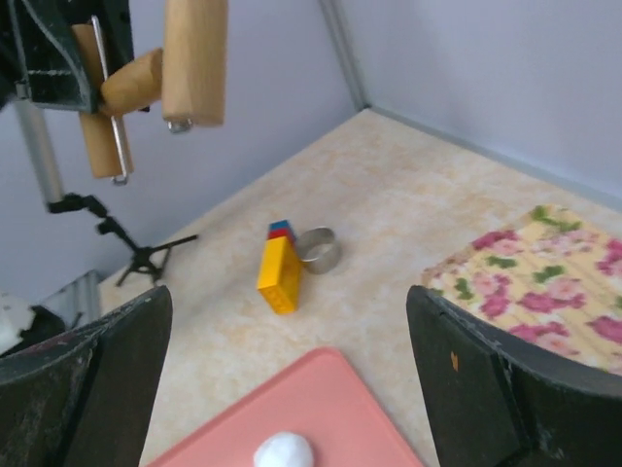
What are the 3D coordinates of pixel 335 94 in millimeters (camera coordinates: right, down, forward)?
(58, -323, 985)

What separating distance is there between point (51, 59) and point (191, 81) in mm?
170

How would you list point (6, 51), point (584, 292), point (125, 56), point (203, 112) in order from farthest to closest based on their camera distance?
point (584, 292), point (6, 51), point (125, 56), point (203, 112)

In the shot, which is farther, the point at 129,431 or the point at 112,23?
the point at 112,23

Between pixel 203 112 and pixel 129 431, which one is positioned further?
pixel 203 112

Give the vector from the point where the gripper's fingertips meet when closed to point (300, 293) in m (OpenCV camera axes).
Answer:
(-0.008, 0.069, 0.486)

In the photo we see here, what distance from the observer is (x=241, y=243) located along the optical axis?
2.563 ft

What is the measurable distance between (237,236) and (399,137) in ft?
1.231

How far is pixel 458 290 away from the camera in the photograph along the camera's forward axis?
1.757 feet

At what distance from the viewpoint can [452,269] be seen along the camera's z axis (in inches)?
22.20

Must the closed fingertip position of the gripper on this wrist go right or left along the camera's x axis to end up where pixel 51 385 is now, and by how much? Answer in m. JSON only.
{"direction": "left", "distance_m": 0.039}

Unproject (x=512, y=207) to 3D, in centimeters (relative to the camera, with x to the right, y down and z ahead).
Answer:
(28.9, -3.7, 60.7)

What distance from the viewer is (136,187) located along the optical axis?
2.854ft

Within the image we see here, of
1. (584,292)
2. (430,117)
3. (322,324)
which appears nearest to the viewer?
(584,292)

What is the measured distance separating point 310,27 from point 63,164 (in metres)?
0.570

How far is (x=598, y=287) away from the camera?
1.547 ft

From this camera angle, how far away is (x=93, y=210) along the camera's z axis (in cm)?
67.9

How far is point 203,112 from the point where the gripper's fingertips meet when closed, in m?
0.100

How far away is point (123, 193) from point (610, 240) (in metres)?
0.835

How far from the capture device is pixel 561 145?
0.598 metres

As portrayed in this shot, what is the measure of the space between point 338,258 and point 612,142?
38.7 centimetres

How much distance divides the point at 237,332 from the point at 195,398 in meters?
0.108

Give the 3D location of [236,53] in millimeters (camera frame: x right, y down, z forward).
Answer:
(-150, -362, 845)

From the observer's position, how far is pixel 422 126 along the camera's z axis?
85.0cm

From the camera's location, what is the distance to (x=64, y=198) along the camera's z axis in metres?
0.645

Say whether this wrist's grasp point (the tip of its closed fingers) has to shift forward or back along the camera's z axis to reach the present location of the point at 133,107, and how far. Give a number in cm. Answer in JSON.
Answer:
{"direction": "forward", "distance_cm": 11.4}

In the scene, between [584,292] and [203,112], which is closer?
[203,112]
